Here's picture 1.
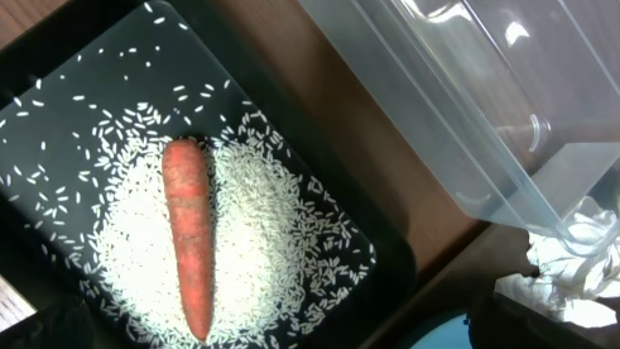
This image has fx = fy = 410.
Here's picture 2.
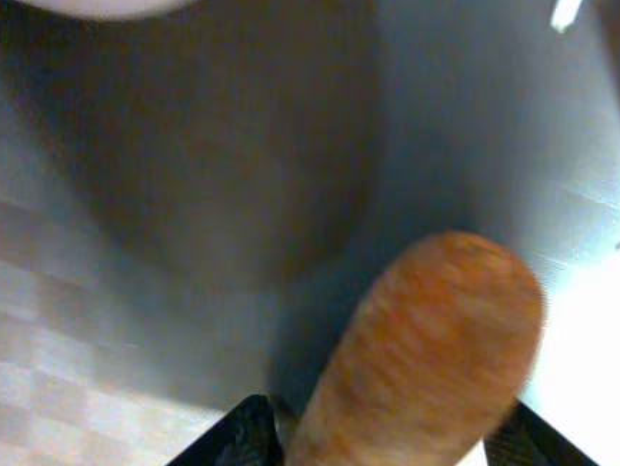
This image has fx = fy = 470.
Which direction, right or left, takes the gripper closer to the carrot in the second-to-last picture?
left
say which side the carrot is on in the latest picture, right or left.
right
